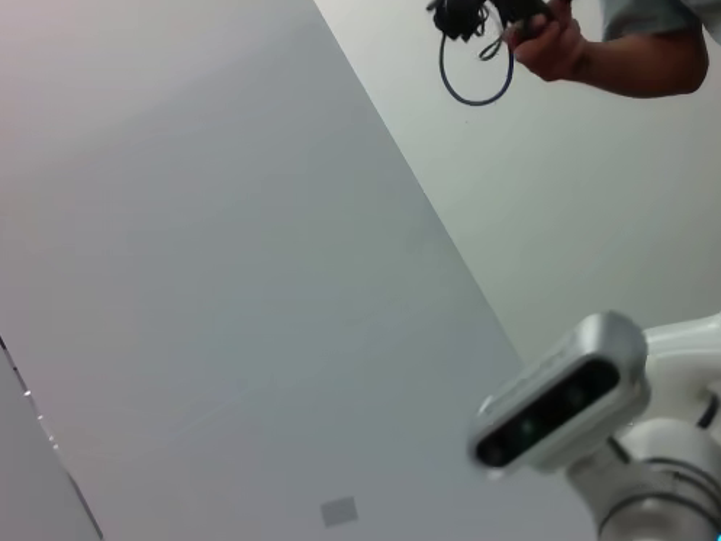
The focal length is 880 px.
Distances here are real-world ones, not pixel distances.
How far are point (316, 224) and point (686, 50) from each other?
1.777 feet

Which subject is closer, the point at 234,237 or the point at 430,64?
the point at 234,237

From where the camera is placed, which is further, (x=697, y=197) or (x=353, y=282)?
(x=697, y=197)

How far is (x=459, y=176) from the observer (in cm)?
189.0

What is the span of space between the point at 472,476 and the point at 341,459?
11.7cm

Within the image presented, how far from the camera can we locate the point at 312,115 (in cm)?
79.6

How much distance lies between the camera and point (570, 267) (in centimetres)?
185.1

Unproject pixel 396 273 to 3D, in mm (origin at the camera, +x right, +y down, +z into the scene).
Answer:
(33, 3, 791)

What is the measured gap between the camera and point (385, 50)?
6.285 ft

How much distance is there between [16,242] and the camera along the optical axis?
2.712ft

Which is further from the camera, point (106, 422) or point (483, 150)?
point (483, 150)

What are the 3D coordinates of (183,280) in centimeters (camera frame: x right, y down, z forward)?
(-16.3, 0.9, 81.1)

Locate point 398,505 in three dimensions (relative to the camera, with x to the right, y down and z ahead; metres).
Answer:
(0.034, 0.211, 0.794)

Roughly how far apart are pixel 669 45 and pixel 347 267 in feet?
1.715

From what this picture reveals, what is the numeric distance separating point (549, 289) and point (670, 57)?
85.6 centimetres

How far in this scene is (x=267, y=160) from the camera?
0.801 m

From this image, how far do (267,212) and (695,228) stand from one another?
4.168 feet

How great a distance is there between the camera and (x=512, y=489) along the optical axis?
785mm

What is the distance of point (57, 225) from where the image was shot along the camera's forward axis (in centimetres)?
82.2

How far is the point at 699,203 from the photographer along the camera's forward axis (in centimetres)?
181.6

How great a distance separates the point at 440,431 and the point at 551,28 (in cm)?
43.3
